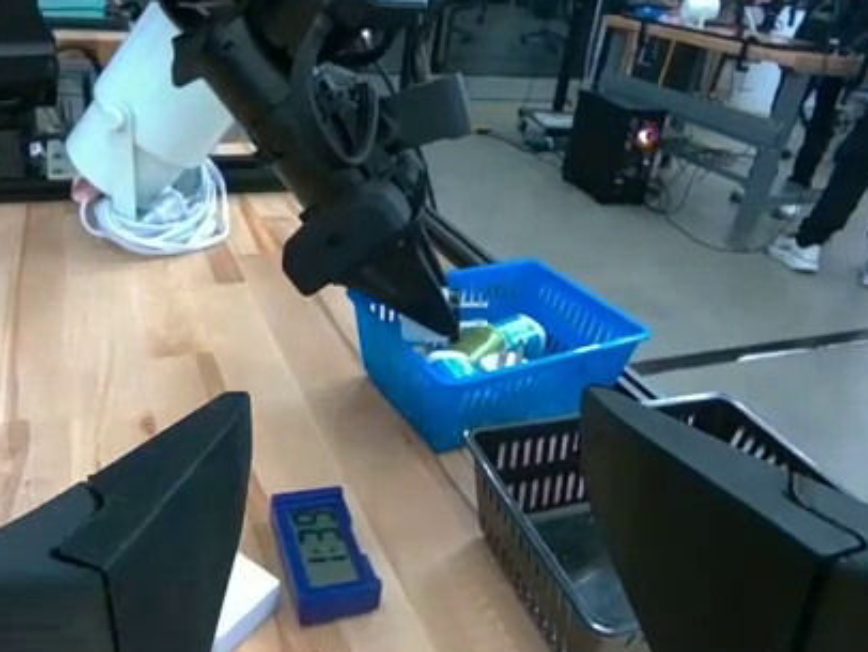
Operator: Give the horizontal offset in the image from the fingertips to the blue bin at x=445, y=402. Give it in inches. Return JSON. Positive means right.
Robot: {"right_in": 1.2}
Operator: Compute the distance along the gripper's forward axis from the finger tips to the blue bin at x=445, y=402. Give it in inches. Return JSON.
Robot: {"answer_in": 9.1}
